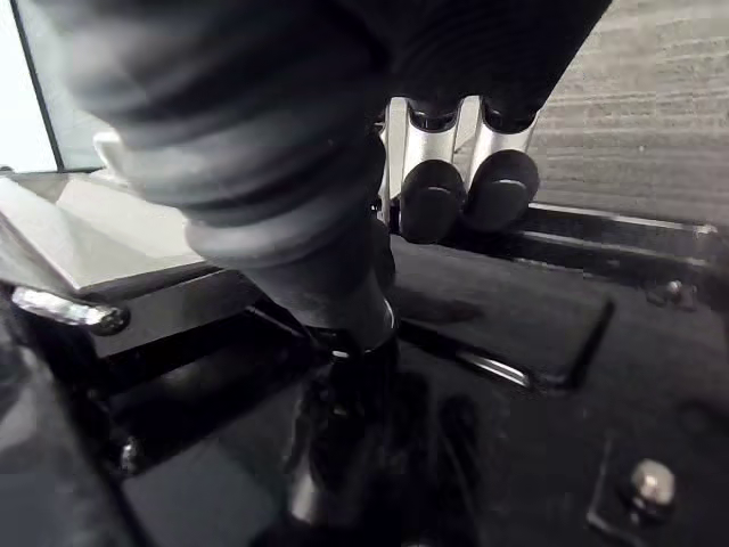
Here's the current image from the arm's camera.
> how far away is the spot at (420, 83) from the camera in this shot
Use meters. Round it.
I'd estimate 0.08m.
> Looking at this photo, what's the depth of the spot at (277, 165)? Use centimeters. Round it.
It's about 6cm away.
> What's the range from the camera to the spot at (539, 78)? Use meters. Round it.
0.09m from the camera.
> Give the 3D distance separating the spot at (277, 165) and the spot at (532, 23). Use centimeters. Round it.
I'd say 6cm.
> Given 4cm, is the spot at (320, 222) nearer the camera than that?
no
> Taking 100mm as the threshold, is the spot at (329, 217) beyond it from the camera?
no
